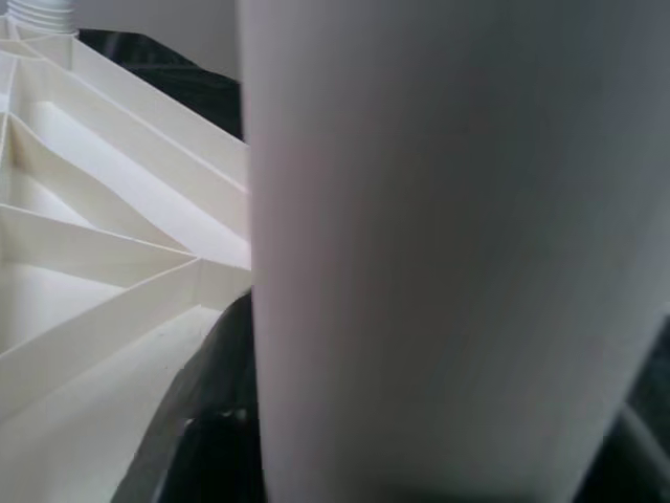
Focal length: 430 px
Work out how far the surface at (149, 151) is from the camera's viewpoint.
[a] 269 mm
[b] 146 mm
[a] 269 mm
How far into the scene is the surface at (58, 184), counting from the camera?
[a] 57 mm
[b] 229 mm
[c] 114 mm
[b] 229 mm
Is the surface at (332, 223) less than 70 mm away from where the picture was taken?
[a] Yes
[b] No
[a] Yes
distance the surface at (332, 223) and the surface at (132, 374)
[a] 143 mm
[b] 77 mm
[a] 143 mm
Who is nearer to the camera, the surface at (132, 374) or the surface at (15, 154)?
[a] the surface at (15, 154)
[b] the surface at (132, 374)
[b] the surface at (132, 374)
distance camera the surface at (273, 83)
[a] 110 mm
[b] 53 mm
[b] 53 mm
